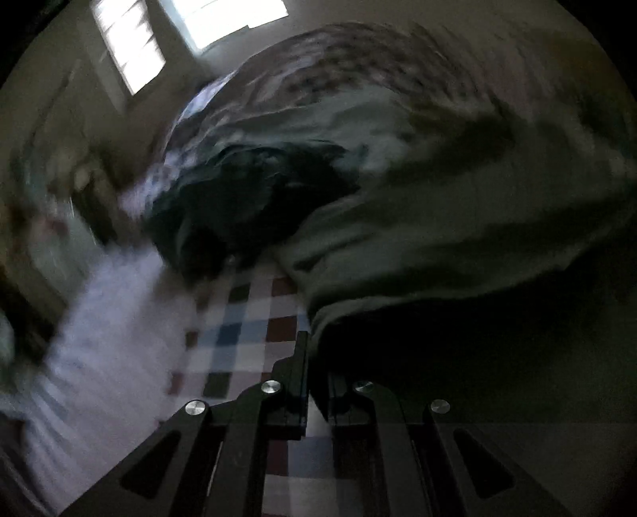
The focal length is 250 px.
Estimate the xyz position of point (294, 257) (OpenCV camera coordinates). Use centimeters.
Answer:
(-1.1, -1.1, 14.6)

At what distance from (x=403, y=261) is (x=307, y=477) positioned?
104 millimetres

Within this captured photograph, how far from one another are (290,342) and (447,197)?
0.397 ft

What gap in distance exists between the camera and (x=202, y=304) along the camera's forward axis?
160 millimetres

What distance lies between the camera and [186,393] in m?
0.112

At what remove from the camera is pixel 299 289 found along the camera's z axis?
0.478 ft

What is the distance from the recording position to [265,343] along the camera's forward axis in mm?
130

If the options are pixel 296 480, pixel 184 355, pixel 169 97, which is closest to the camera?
pixel 296 480

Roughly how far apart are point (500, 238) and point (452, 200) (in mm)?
36

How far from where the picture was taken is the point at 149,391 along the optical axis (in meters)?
0.114

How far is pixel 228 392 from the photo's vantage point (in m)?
0.111

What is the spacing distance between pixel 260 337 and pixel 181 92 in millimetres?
726

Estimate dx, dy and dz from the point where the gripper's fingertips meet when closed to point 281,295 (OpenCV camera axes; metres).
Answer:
(-0.019, -0.023, 0.018)

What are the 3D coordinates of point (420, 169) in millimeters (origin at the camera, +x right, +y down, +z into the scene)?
(68, -68, 134)

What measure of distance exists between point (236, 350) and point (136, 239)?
10.35 inches

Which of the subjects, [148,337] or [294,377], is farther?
[148,337]

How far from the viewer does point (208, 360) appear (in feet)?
0.416

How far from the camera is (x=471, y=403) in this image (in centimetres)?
7.9

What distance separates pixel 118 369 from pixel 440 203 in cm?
24.2

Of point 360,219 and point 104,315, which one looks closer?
point 360,219

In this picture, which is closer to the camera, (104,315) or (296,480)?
(296,480)

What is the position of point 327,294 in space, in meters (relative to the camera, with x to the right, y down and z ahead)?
(0.007, 0.008, 0.112)

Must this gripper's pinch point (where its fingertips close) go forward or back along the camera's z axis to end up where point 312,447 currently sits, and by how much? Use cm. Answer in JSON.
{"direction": "back", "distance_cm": 4.5}

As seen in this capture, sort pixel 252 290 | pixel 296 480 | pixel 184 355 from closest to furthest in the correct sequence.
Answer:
pixel 296 480, pixel 184 355, pixel 252 290

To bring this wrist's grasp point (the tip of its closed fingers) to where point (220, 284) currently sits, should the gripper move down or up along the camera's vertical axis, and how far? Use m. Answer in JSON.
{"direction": "up", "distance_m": 0.029}

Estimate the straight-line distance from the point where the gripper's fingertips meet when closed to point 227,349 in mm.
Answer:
49

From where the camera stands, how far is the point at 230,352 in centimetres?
12.8
